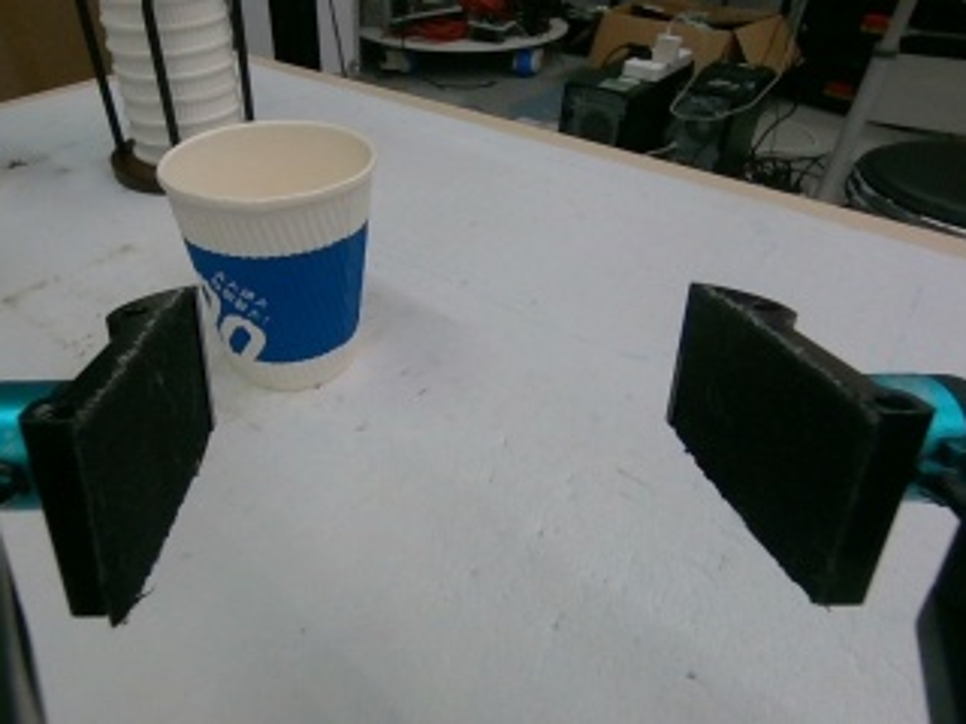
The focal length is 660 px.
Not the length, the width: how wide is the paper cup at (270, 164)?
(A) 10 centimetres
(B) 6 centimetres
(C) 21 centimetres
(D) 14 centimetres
B
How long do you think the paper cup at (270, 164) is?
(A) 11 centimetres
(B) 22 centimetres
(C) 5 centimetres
A
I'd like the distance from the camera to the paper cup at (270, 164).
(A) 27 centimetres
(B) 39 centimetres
A
